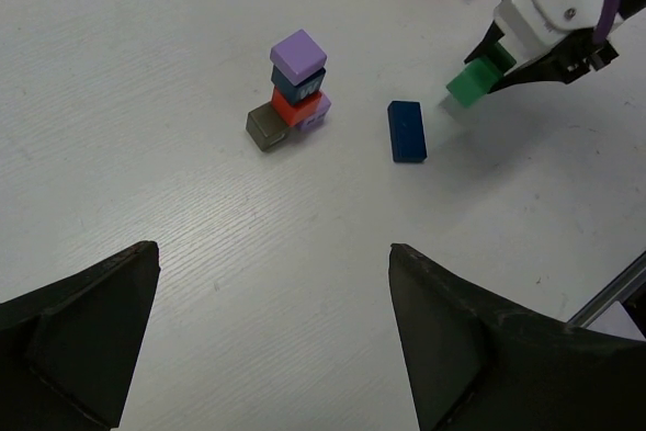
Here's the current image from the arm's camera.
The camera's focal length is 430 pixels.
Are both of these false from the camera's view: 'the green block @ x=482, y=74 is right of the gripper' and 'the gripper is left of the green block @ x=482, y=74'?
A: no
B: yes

A: no

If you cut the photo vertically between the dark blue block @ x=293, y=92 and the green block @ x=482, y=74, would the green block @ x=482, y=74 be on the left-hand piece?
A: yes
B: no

B: no

